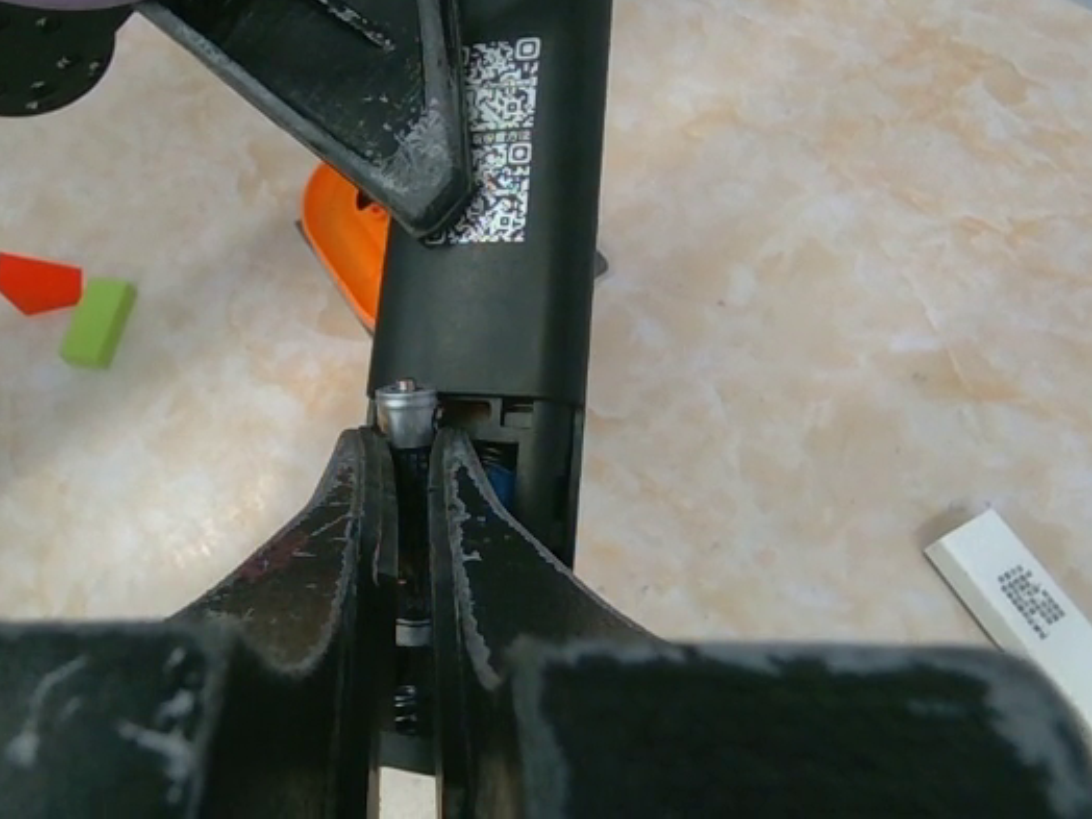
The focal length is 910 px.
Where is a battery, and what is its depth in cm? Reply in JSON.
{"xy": [399, 413], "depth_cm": 13.7}
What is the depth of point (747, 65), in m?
0.55
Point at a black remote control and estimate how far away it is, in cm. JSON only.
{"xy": [503, 278], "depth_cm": 15.2}
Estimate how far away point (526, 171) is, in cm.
15.6
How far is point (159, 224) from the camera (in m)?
0.55
